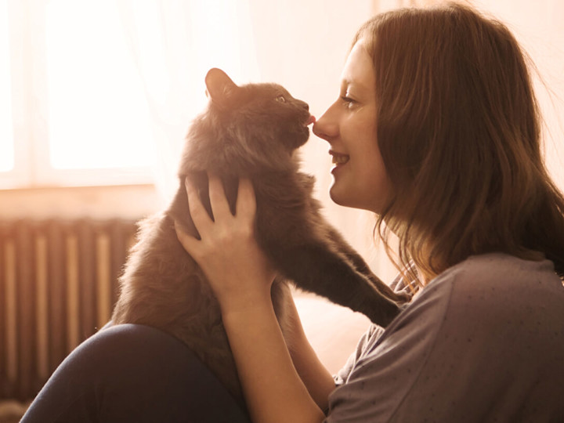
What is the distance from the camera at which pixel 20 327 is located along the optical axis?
3.08 m

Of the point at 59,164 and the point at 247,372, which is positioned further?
the point at 59,164

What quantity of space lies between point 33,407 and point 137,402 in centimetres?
23

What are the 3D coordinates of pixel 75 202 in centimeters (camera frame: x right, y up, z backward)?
(-116, 5, -326)

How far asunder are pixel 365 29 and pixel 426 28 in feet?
0.52

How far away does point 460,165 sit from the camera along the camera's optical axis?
3.19ft

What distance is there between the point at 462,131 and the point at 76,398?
0.84 metres

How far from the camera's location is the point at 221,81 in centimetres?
138

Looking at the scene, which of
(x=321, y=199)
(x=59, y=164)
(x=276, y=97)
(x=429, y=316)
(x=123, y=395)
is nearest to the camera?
(x=429, y=316)

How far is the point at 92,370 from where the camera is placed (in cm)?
107

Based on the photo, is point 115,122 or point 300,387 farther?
point 115,122

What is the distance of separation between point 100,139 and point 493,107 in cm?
272

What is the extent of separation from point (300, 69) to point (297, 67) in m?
0.02

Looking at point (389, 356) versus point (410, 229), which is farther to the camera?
point (410, 229)

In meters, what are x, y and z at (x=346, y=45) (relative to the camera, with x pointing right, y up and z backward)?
(0.32, 0.83, -2.85)

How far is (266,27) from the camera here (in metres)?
2.84

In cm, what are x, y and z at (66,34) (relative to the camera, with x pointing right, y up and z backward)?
(-120, 98, -322)

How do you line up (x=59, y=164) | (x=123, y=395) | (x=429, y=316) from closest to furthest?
(x=429, y=316) < (x=123, y=395) < (x=59, y=164)

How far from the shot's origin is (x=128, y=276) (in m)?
1.30

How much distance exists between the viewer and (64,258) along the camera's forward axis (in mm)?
3107

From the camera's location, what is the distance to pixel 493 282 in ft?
2.57

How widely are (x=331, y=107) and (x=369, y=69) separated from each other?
131 millimetres

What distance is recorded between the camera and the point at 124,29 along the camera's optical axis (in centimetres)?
284
